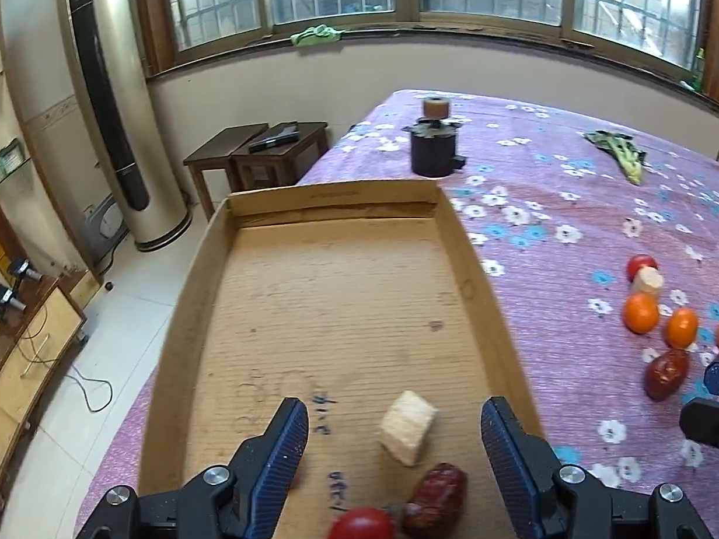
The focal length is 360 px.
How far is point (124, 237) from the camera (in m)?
1.72
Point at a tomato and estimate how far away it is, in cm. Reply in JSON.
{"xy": [360, 536], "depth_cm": 13.7}
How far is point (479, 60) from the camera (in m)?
1.07
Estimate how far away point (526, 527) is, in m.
0.07
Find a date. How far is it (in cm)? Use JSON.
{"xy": [435, 504], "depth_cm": 15.2}
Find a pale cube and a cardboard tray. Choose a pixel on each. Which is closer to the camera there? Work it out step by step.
Pale cube: at (407, 434), depth: about 17.0 cm
Cardboard tray: at (473, 279), depth: about 25.7 cm
Depths: 17.0 < 25.7
Closer to the camera: pale cube
